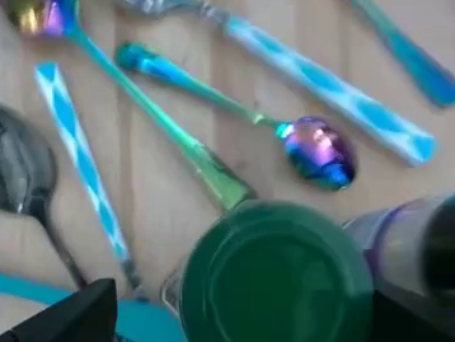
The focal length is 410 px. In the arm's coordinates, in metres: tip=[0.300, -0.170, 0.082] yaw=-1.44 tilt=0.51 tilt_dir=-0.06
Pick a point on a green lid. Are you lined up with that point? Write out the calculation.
Green lid: pixel (275, 284)
Going straight down, the gripper lands at: (230, 289)
Gap right in the image ~ 0.006 m
Gap up in the image ~ 0.001 m
Image right, in the arm's axes = (cos(yaw), sin(yaw)) = (cos(-1.44), sin(-1.44)) = (0.130, -0.991)
Image up, in the arm's axes = (-sin(yaw), cos(yaw)) = (0.991, 0.130)
Move = gap right * image right + gap up * image up = 0.006 * (0.130, -0.991) + 0.001 * (0.991, 0.130) = (0.002, -0.006) m
Goal = tip + move = (0.300, -0.170) + (0.002, -0.006) = (0.302, -0.176) m
Distance to move = sqrt(0.002**2 + (-0.006)**2) = 0.006 m
Lined up (within 0.02 m)? 0.006 < 0.02, so yes
